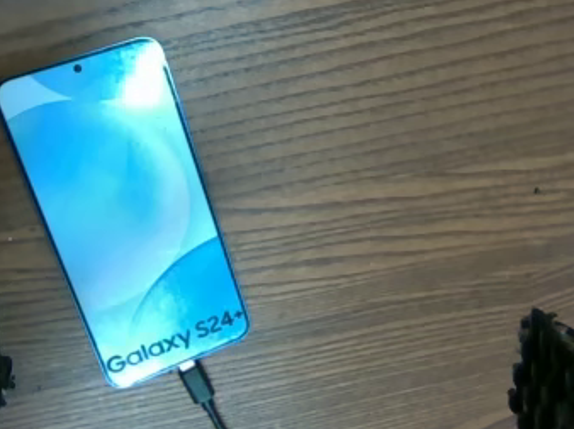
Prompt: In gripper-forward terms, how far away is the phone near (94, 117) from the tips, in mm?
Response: That'd be 155 mm.

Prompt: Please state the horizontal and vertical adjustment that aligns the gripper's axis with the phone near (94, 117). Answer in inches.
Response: Shift 2.9 in left and 0.9 in down.

